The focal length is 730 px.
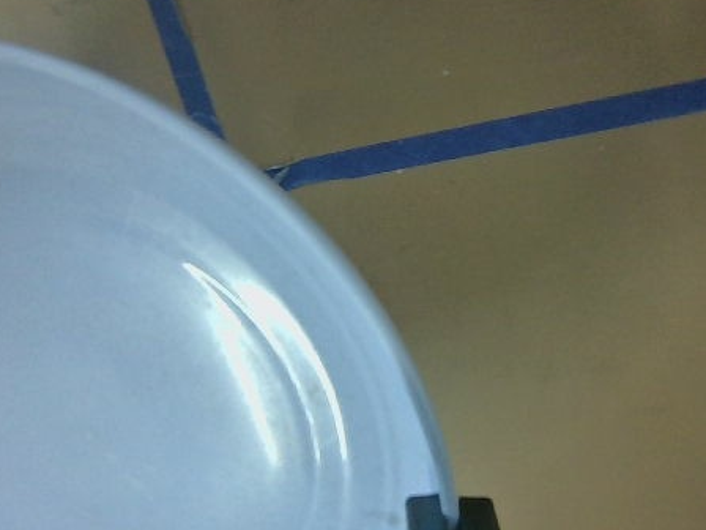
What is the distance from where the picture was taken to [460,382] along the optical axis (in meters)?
0.27

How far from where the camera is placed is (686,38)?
212 mm

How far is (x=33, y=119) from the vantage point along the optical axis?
15.9cm

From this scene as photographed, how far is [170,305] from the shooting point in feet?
0.59

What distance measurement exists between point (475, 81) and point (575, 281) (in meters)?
0.07

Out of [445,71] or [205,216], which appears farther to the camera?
[445,71]

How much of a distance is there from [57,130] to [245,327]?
0.06 metres

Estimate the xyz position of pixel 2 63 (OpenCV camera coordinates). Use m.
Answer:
(-0.069, -0.040, 0.150)

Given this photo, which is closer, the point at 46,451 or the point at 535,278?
the point at 46,451

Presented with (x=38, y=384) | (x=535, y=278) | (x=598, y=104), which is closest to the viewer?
(x=38, y=384)

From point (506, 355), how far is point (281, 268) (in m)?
0.12

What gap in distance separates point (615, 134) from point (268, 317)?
0.408ft

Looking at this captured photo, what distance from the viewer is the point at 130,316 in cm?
18.3

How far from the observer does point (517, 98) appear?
227 mm

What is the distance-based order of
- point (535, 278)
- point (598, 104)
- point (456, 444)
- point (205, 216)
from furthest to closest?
point (456, 444), point (535, 278), point (598, 104), point (205, 216)

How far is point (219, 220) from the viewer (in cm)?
16.7

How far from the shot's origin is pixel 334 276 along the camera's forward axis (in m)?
0.17

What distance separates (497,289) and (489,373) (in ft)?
0.11

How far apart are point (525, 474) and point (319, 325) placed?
144 mm

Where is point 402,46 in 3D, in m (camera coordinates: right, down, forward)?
(0.015, -0.067, 0.228)

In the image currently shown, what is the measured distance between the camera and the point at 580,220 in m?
0.24

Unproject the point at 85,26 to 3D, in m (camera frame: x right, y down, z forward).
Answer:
(-0.086, -0.077, 0.243)

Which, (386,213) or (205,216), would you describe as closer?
(205,216)
